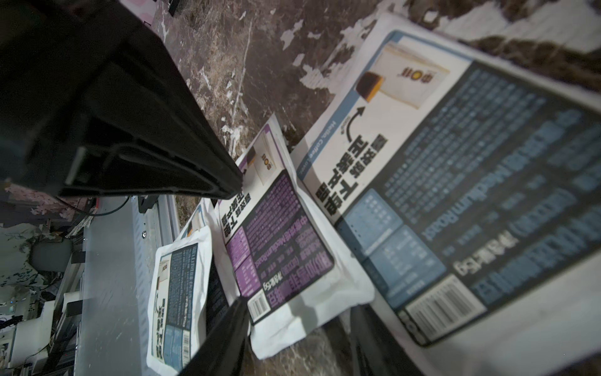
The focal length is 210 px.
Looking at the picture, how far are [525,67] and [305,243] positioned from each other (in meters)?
0.105

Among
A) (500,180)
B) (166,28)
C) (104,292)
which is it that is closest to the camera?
(500,180)

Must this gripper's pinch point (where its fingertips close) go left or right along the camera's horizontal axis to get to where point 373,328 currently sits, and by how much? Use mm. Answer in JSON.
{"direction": "right", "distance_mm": 26}

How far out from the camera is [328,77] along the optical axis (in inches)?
4.91

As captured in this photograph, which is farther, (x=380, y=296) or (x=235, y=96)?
(x=235, y=96)

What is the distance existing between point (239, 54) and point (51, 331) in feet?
3.118

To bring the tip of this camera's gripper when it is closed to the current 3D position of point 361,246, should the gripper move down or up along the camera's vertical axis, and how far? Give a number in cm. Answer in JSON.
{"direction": "up", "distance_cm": 2.7}

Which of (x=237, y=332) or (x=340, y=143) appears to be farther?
(x=340, y=143)

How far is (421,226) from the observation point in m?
0.080

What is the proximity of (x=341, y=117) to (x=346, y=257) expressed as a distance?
0.066 meters

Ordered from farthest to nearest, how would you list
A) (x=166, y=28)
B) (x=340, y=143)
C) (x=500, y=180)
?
(x=166, y=28) → (x=340, y=143) → (x=500, y=180)

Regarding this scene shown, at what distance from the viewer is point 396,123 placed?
90 mm

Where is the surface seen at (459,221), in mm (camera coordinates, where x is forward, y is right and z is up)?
(73, 56, -11)

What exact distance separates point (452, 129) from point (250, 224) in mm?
114

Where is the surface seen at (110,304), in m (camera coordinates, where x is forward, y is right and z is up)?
(0.349, -0.311, -0.179)

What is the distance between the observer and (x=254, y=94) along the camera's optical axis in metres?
0.170

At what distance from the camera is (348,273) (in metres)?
0.092

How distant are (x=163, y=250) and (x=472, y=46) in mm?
261

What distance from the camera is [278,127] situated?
0.135 m

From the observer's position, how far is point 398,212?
0.085m

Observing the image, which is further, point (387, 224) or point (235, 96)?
point (235, 96)

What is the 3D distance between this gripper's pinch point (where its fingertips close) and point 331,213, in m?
0.044

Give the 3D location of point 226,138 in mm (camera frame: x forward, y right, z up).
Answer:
(189, -64, 42)

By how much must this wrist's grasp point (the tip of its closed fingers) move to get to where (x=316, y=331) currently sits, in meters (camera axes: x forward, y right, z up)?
(0.015, 0.009, -0.019)

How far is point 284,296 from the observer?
0.114 metres

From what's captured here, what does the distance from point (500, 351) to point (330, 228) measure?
6.6 centimetres

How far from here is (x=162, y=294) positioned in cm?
18.4
